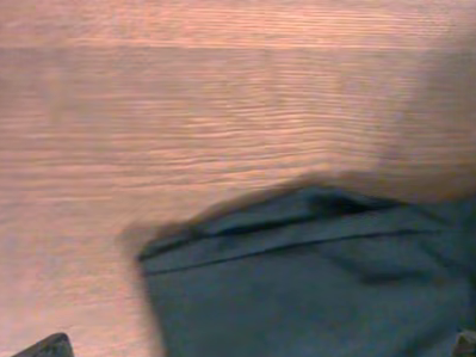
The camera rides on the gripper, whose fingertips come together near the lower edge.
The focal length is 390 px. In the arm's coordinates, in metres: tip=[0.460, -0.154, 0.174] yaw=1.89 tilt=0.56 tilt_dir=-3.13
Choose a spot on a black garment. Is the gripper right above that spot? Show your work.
Black garment: at (319, 291)
Spot straight below the gripper: (217, 284)
Gap right in the picture ≈ 0.072 m
Gap up in the picture ≈ -0.006 m
Picture right, in the arm's axes = (cos(yaw), sin(yaw)) = (cos(1.89), sin(1.89)) = (-0.314, 0.949)
Picture up, in the arm's axes = (-sin(yaw), cos(yaw)) = (-0.949, -0.314)
Move = gap right × picture right + gap up × picture up = 0.072 × (-0.314, 0.949) + (-0.006) × (-0.949, -0.314) = (-0.017, 0.070) m
Target = tip + move = (0.460, -0.154) + (-0.017, 0.070) = (0.443, -0.084) m
Distance to move = √((-0.017)² + 0.070²) = 0.072 m
Lined up (within 0.02 m)? 0.072 ≥ 0.02, so no
